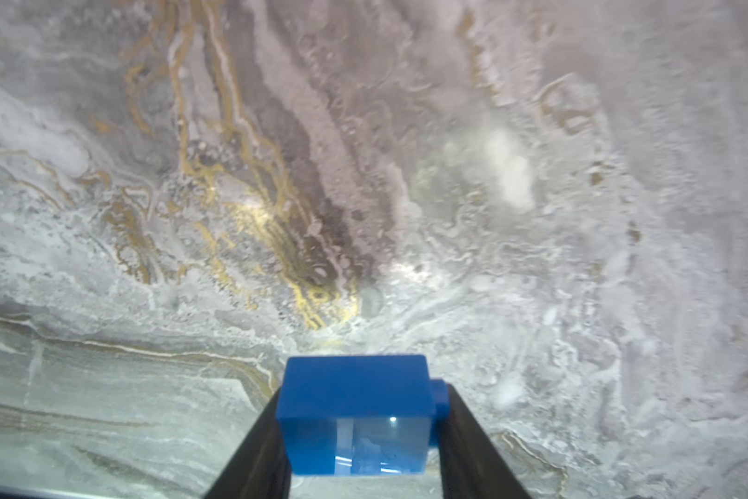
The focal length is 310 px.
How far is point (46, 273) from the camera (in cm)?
11.2
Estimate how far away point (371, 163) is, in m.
0.107
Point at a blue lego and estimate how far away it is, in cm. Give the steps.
Pixel: (360, 409)
Opposite edges: (275, 416), (447, 414)
Span in the image = sqrt((447 - 275)^2 + (416 - 414)^2) = 172 px
Actual span: about 4.4 cm
Distance = focal length * actual span / span in the image = 310 * 4.4 / 172 = 7.9 cm
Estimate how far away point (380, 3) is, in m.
0.089
